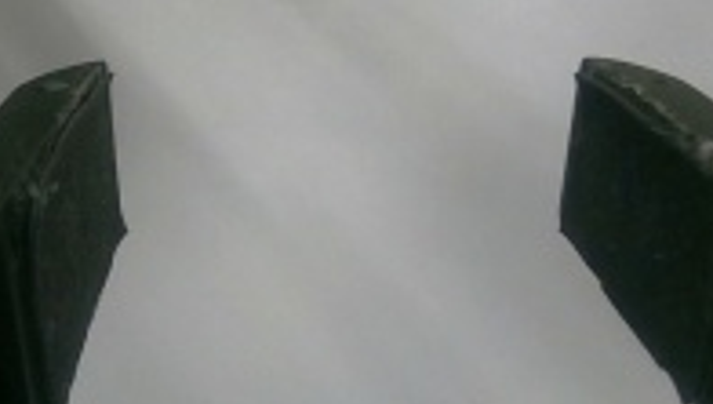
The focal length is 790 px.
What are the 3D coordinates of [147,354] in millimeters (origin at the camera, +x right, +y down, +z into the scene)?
(-55, 40, 208)

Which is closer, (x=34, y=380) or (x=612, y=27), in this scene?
(x=34, y=380)

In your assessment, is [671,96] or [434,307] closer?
[671,96]

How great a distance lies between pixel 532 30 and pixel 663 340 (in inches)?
5.70

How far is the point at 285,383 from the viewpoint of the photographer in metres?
0.198

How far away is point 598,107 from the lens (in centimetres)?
10.0

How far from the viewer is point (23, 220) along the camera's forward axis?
7.1cm

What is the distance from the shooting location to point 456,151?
21.2 centimetres

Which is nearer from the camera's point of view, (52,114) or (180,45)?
(52,114)

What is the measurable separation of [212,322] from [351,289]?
3.7cm

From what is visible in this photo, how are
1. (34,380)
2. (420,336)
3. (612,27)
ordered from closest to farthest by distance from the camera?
1. (34,380)
2. (420,336)
3. (612,27)

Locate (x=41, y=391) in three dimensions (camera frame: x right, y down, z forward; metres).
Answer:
(-0.031, 0.018, 0.076)

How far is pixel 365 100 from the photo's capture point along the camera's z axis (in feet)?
0.732

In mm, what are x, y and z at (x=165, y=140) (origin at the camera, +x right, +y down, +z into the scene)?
(-57, -19, 232)

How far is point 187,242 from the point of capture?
218 mm

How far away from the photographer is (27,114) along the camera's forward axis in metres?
0.084

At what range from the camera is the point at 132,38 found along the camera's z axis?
25.0cm

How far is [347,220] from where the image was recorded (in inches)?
8.29

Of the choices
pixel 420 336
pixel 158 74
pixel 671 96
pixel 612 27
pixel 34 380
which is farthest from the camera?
pixel 158 74

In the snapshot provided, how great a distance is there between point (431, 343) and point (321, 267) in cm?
3.4

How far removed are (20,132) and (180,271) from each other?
0.137 m

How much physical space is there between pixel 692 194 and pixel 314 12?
17.1 centimetres
